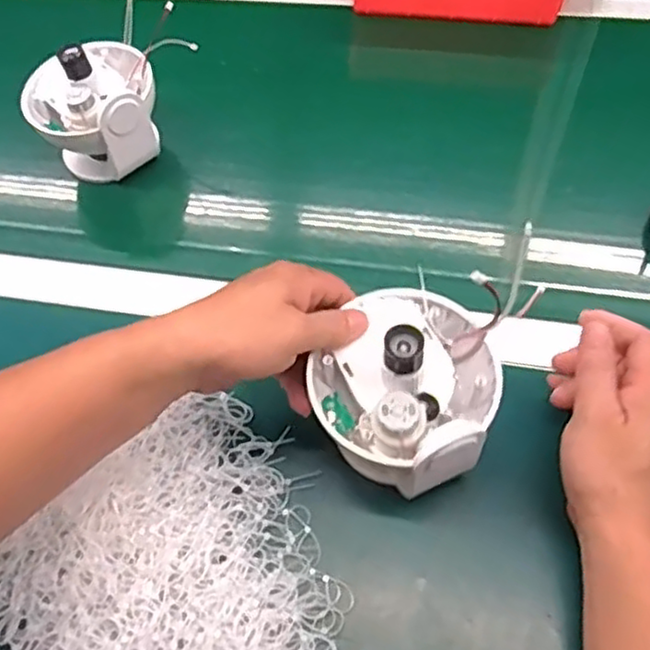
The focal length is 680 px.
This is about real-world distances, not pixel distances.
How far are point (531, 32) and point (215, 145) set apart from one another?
1.191 ft

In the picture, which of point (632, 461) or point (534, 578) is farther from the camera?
point (534, 578)

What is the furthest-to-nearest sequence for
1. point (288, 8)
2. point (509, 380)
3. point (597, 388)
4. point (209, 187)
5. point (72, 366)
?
point (288, 8) > point (209, 187) > point (509, 380) > point (597, 388) > point (72, 366)

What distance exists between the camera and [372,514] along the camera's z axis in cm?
46.1

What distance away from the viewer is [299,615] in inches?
16.54

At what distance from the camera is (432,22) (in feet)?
2.445

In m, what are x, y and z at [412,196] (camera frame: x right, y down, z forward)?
(0.088, -0.131, 0.687)

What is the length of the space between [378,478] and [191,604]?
143 millimetres

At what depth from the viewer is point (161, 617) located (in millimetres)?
411

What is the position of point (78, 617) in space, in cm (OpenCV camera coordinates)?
(-14.7, 17.4, 41.5)

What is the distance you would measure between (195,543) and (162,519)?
1.05 inches

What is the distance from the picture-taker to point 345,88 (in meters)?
0.759

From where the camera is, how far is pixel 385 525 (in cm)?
45.7

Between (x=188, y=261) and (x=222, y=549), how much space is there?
0.266 m

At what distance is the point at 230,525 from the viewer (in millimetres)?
446

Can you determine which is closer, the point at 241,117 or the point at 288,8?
the point at 241,117

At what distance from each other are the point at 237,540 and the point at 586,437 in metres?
0.223

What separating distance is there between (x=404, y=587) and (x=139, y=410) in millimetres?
200

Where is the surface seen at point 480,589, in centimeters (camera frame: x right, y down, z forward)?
(9.6, 16.3, 43.3)

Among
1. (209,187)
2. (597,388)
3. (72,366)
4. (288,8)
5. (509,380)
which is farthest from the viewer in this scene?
(288,8)

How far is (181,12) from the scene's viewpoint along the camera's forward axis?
77.8 centimetres

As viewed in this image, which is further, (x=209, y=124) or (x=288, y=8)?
(x=288, y=8)

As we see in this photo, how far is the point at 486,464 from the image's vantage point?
1.519 ft
